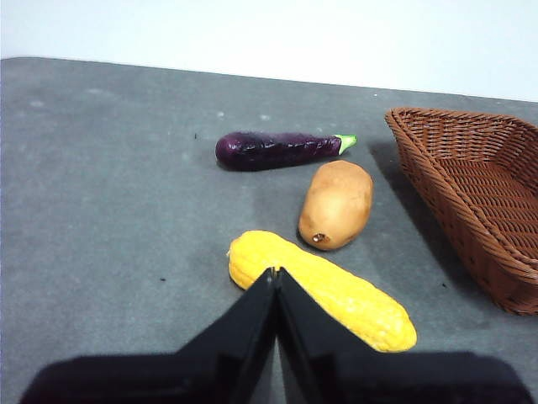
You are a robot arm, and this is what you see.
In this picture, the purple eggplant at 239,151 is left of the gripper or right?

left

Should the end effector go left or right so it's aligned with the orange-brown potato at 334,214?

right

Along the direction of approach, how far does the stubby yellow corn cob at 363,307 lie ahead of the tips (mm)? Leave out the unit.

77

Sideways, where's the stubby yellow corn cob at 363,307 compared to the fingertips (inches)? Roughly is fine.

right by 2

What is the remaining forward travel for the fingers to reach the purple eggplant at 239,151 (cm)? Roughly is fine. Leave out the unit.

27

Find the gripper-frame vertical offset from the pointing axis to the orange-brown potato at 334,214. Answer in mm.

down by 39

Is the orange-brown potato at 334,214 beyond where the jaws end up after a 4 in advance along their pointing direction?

Yes.

